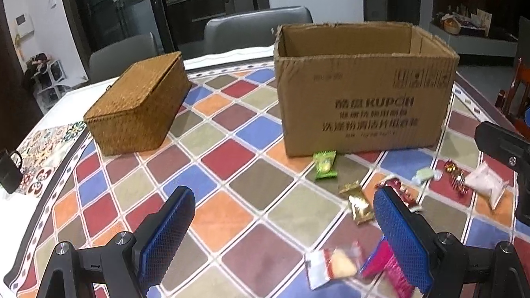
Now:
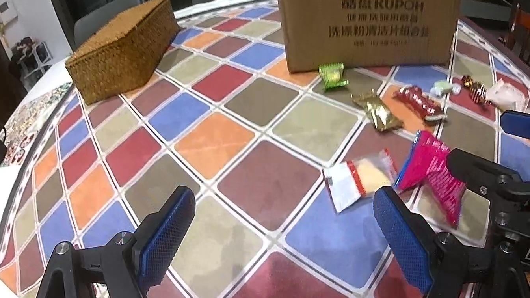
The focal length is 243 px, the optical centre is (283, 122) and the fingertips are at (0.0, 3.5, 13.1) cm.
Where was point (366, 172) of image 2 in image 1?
[337, 261]
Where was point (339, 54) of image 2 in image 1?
[333, 142]
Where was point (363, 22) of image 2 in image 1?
[354, 118]
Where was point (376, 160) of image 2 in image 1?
[348, 250]
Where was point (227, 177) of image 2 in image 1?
[230, 252]
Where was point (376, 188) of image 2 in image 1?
[343, 275]
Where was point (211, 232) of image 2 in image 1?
[215, 293]
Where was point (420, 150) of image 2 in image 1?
[384, 247]
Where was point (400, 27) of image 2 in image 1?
[389, 120]
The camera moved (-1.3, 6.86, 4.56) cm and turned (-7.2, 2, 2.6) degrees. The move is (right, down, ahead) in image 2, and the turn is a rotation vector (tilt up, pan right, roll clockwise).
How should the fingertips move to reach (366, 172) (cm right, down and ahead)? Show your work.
Same point in image 1: (337, 261)
Lens distortion: too large to triangulate
Estimated depth ~ 18.0 cm
Right of the camera ~ 6.4 cm
Down from the camera ~ 4.0 cm
From the fingertips = (right, down, depth) - fingertips = (6.4, 4.0, 18.0) - (0.0, 3.5, 13.1) = (6.4, 0.5, 4.9) cm
If I closed now, would that point be between the fingertips? no
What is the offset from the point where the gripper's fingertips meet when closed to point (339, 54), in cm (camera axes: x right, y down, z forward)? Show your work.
Same point in image 1: (333, 142)
Lens distortion: too large to triangulate
Estimated depth ~ 28.2 cm
Right of the camera ~ 6.8 cm
Down from the camera ~ -8.3 cm
From the fingertips = (right, down, depth) - fingertips = (6.8, -8.3, 28.2) - (0.0, 3.5, 13.1) = (6.8, -11.8, 15.1) cm
If I closed now, would that point be between the fingertips? no
